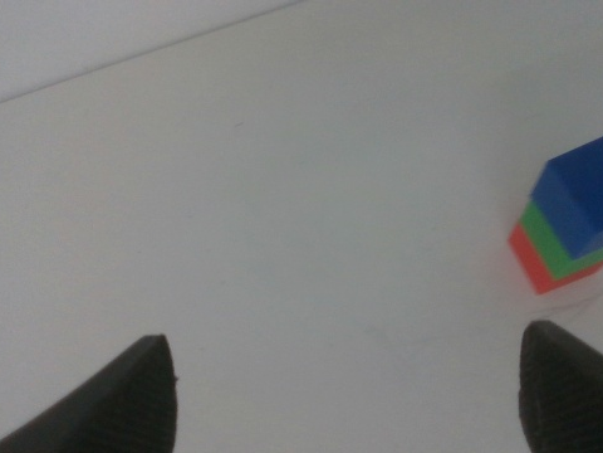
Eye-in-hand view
(1) How far should the end effector advance along its axis to be level with the blue cube seen at (599, 195)? Tell me briefly.
Solution: About 8.0 in, forward only.
(2) I need to center on the blue cube seen at (599, 195). Shift left or right? Tell me briefly.
Solution: Right, I think.
